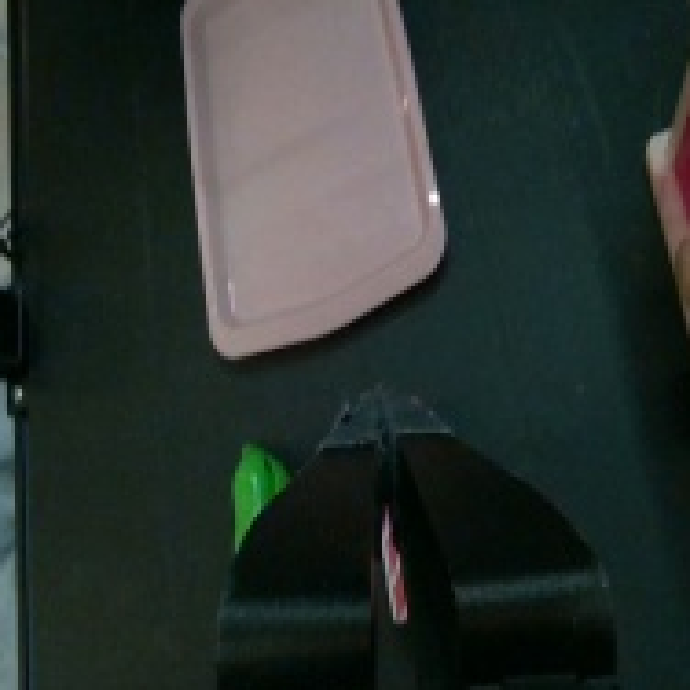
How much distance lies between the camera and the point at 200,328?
0.364 metres

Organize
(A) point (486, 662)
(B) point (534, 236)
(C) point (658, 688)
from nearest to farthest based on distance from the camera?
(A) point (486, 662), (C) point (658, 688), (B) point (534, 236)

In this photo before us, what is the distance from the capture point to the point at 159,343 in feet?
1.222

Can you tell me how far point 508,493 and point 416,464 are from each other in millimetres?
18

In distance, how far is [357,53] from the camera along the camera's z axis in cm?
36.0

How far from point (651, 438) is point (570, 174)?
11.0 centimetres

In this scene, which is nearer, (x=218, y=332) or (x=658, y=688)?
(x=658, y=688)

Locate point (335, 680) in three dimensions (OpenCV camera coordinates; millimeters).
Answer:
(-1, 31, 71)

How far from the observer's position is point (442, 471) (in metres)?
0.100

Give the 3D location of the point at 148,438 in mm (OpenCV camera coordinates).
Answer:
(-122, 44, 358)

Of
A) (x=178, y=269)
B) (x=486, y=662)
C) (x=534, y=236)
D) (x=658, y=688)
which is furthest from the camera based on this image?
(x=178, y=269)

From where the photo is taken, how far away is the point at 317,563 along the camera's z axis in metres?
0.078

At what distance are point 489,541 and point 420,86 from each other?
0.300 meters

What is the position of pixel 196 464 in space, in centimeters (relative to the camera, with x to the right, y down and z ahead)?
(-8.8, 5.3, 34.1)

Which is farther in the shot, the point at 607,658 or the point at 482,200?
the point at 482,200

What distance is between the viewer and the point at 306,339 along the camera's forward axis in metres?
0.332

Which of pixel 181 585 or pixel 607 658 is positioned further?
pixel 181 585

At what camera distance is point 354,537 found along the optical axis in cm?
8.3

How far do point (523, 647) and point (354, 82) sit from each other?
0.323m

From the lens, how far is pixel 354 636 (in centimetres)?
7.1

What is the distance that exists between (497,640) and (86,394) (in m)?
0.367

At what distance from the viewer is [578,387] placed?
0.277 m

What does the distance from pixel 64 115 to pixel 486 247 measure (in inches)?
13.57
